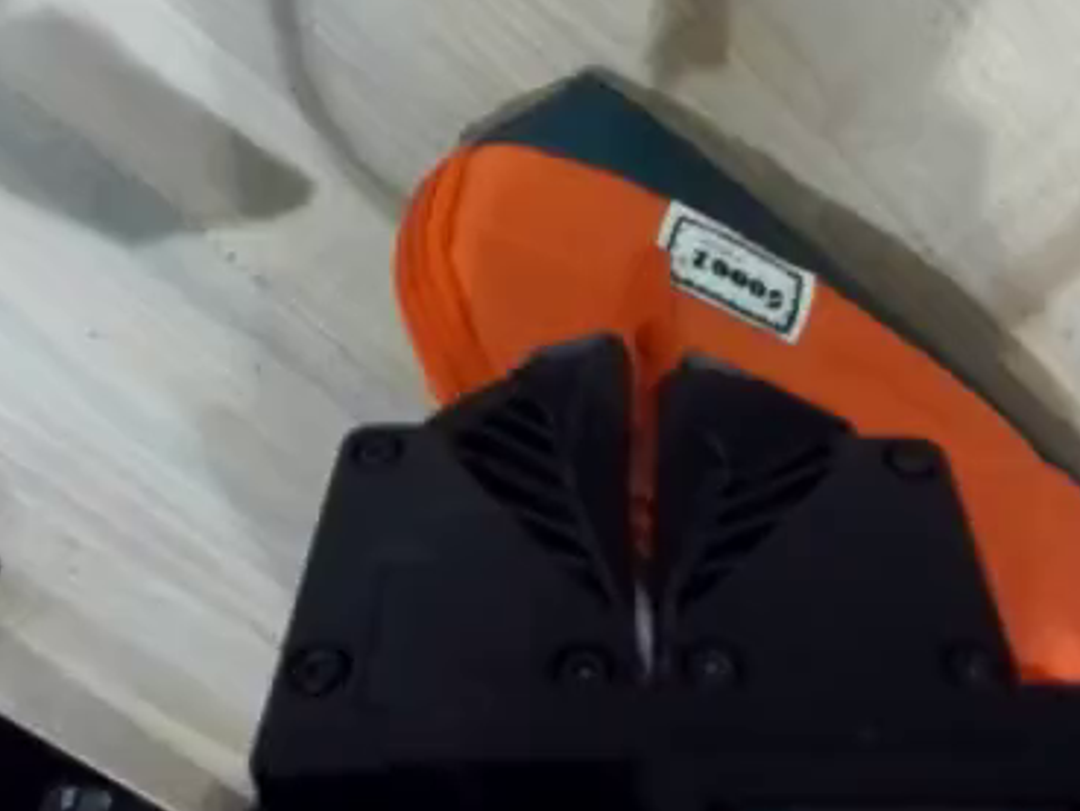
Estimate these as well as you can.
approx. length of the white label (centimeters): 4
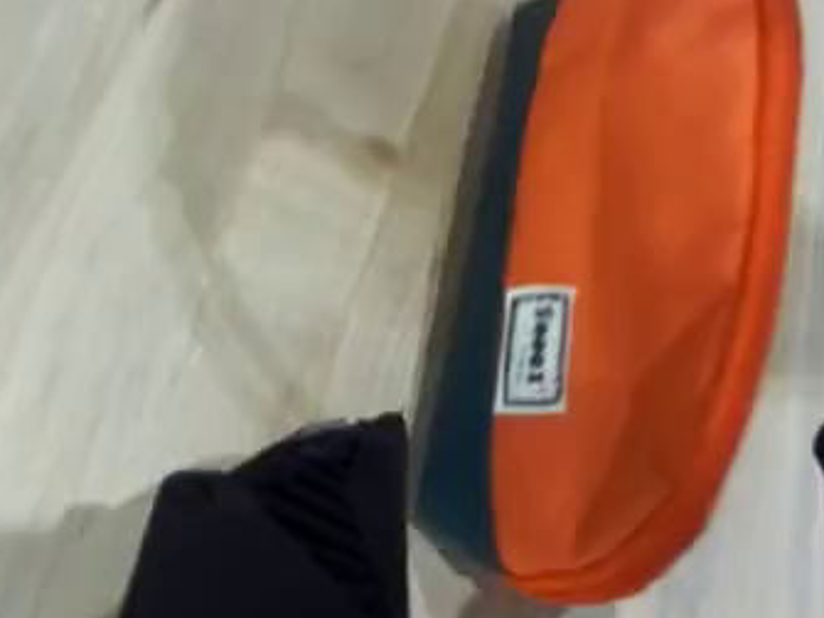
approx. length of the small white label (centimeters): 3
